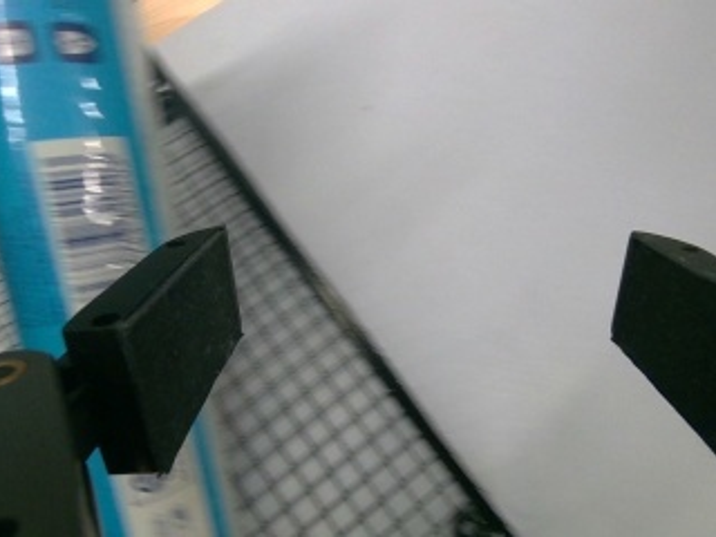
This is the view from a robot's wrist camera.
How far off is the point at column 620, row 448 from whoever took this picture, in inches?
Depth: 9.0in.

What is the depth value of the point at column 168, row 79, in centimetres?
Close to 30.8cm.

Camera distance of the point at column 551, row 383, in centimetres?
The depth is 24.2cm.

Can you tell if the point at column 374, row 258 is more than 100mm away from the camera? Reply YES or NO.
YES.

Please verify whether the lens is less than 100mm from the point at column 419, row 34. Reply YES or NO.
NO.

